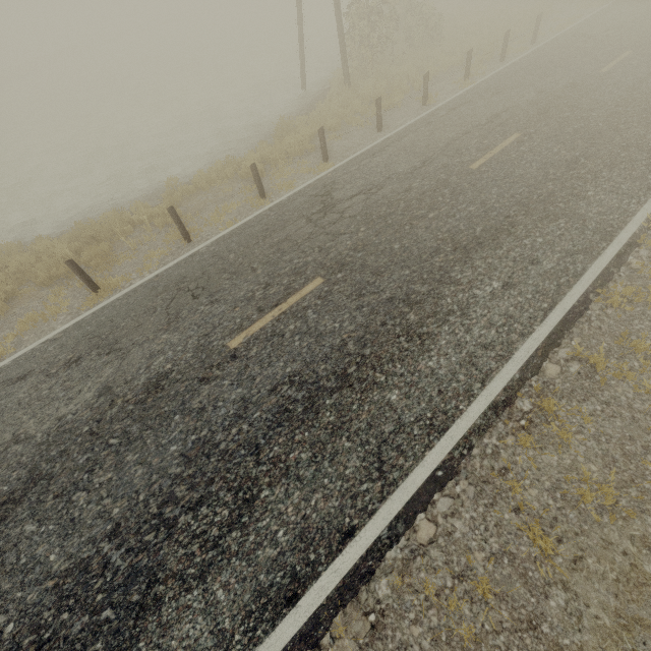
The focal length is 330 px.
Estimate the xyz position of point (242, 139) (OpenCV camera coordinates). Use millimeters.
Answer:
(-3603, -8069, 14148)

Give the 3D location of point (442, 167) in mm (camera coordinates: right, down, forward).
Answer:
(3096, -4168, 8578)

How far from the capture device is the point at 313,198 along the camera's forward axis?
882cm

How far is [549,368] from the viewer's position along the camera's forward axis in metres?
4.80

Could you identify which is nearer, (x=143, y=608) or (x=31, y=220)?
(x=143, y=608)

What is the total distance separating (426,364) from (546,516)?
225 centimetres

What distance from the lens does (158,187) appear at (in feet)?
40.7

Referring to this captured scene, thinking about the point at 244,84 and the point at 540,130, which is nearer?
the point at 540,130

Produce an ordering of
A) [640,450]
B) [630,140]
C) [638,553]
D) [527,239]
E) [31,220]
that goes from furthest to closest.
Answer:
[31,220] → [630,140] → [527,239] → [640,450] → [638,553]

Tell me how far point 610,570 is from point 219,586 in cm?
416

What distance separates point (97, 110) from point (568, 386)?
33128mm

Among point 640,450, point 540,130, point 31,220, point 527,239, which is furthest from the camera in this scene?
point 31,220

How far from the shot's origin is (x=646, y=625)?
306 centimetres

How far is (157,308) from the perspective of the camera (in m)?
6.94

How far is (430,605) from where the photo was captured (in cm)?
341

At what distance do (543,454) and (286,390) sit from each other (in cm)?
355

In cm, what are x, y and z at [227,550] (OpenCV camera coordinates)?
(-116, 266, 385)

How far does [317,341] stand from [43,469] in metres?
4.57

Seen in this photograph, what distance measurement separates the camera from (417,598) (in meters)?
3.46

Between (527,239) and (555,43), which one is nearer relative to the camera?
(527,239)

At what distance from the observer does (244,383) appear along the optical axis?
207 inches

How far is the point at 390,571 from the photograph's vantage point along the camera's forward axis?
3631 millimetres

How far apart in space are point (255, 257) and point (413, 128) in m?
7.40
